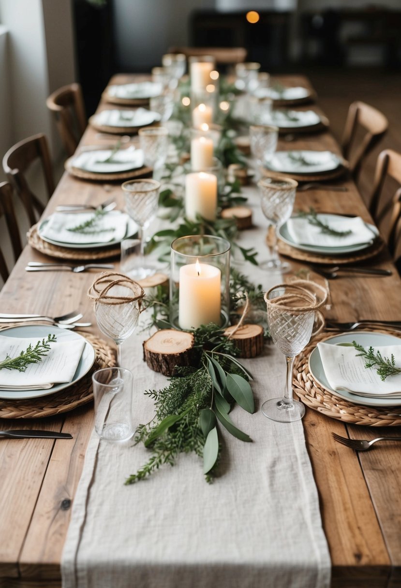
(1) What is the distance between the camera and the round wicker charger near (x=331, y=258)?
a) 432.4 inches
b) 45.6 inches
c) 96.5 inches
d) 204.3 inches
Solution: c
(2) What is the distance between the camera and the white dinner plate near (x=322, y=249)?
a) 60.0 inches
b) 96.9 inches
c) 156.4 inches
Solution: b
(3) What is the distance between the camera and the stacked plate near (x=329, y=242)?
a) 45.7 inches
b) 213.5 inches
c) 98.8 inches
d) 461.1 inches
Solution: c
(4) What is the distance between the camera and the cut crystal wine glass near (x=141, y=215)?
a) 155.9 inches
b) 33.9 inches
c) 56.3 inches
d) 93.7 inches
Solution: d
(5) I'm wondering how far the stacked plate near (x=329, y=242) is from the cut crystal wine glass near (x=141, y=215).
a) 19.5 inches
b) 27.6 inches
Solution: a
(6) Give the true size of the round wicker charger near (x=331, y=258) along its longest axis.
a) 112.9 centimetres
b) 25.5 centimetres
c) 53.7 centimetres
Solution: b
